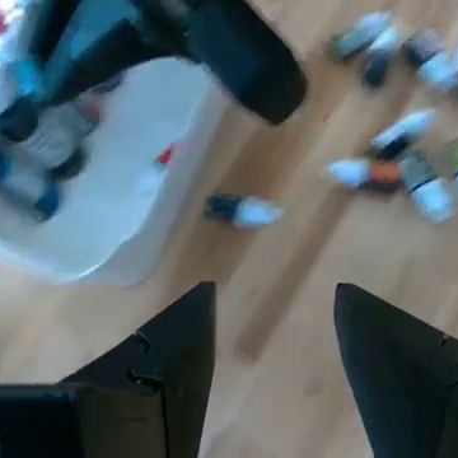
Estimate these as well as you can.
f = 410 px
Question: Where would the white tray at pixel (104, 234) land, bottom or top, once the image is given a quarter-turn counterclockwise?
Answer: bottom

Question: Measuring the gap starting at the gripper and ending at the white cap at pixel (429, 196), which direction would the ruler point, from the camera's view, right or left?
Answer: right

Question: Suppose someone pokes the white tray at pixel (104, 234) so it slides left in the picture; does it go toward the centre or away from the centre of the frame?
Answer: away from the centre

